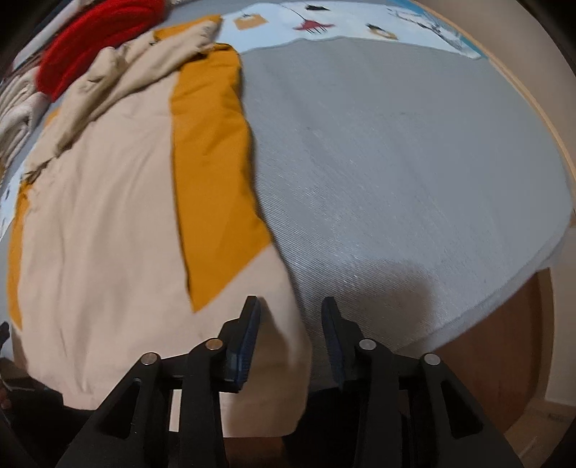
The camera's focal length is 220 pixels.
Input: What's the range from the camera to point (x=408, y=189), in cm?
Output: I'd say 14.9 cm.
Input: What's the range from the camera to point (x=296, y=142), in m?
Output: Around 0.167 m.
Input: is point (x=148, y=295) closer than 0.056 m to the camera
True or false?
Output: false
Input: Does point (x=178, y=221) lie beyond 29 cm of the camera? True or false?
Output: false
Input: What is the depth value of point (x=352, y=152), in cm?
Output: 16.1 cm, roughly.
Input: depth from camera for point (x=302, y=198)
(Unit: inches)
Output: That's 6.1 in.
